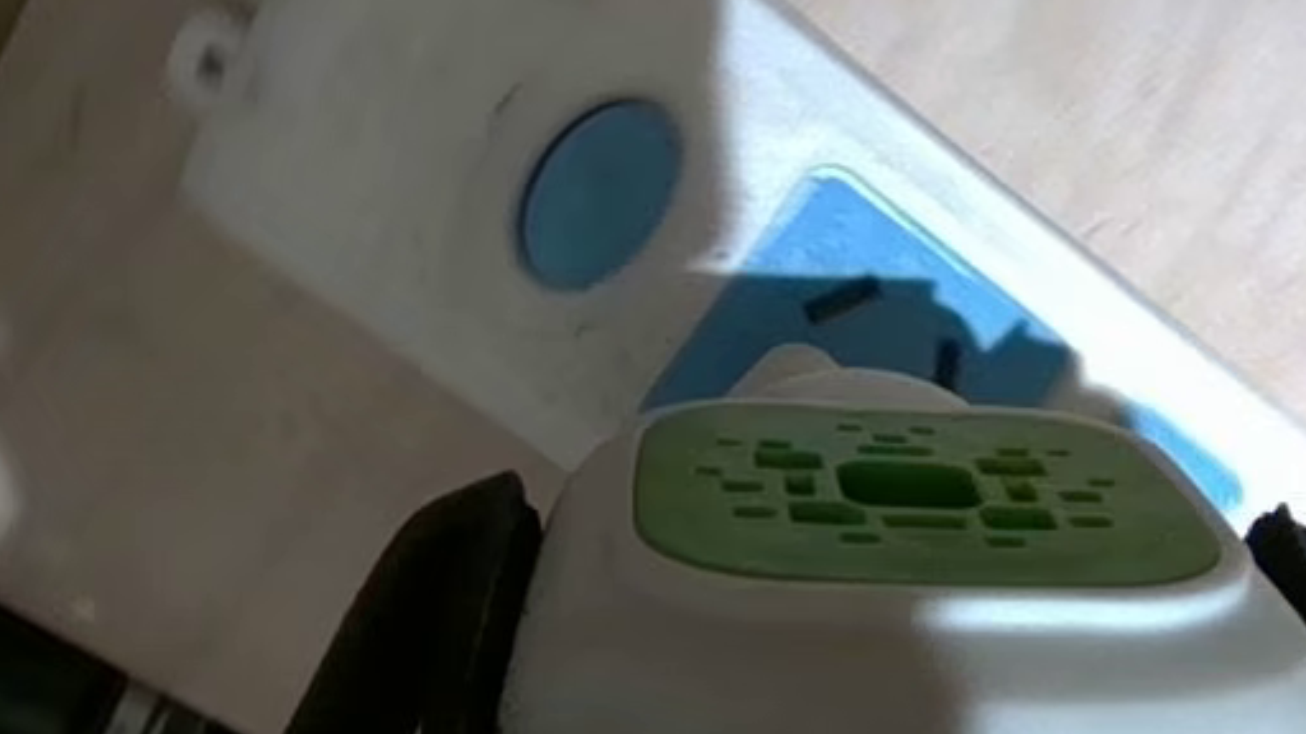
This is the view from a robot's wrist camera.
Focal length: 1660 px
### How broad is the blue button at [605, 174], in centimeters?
~1.6 cm

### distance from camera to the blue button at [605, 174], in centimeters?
~19.7 cm

